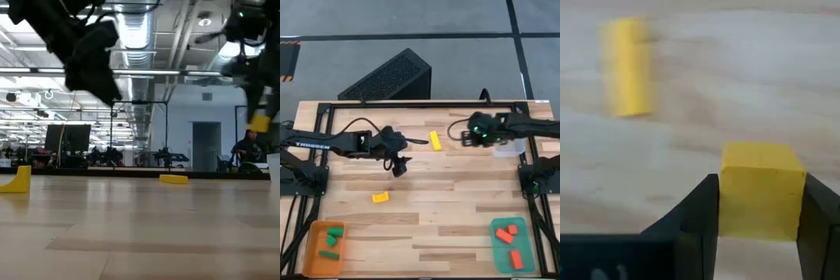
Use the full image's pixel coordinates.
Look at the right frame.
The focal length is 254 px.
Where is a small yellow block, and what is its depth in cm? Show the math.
Location: (759, 187)
Opposite edges: (719, 187), (803, 195)
Span in the image = √((803 - 719)² + (195 - 187)²) = 84 px
Actual span ≈ 2.9 cm
Distance from the camera = focal length × actual span / span in the image = 254 × 2.9 / 84 = 8.8 cm
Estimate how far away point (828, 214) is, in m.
0.069
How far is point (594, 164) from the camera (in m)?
0.281
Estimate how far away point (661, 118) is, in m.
0.252
